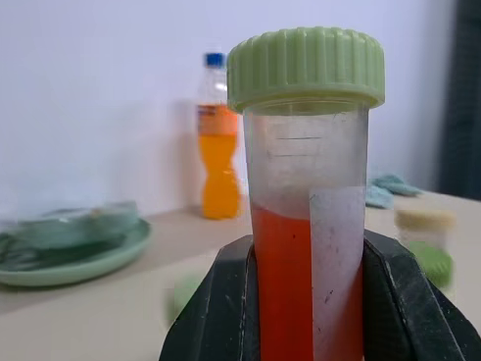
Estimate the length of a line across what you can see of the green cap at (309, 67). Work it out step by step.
True span ≈ 3.2 cm
Edge pixels: (228, 71), (383, 65)
Span in pixels = √((383 - 228)² + (71 - 65)²) = 155 px
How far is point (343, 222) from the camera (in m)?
0.077
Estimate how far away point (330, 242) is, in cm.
7.6
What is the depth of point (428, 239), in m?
0.241
